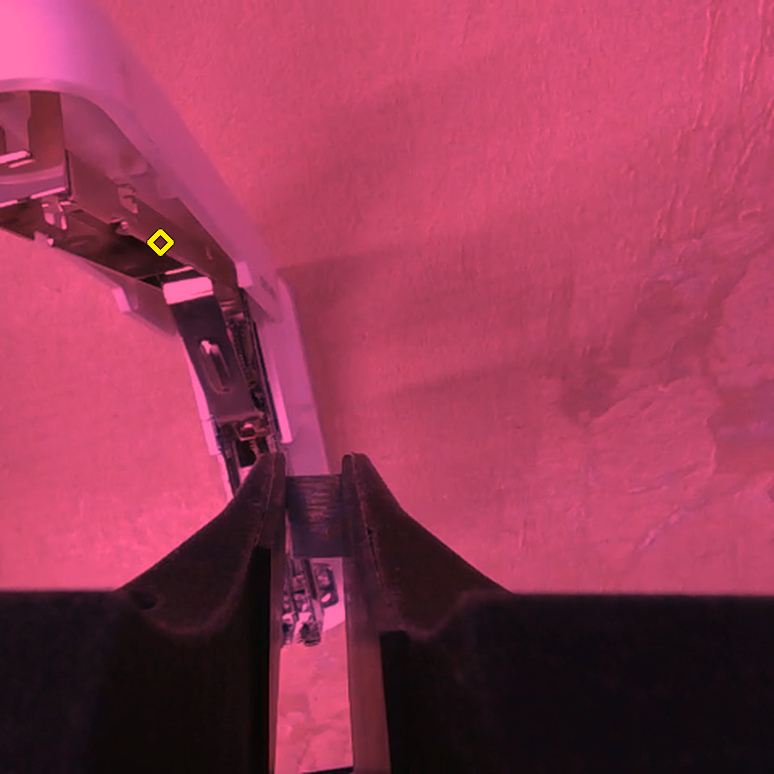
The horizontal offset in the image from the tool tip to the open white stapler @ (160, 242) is 2.5 cm to the left.
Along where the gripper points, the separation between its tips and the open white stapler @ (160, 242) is 1.0 cm.
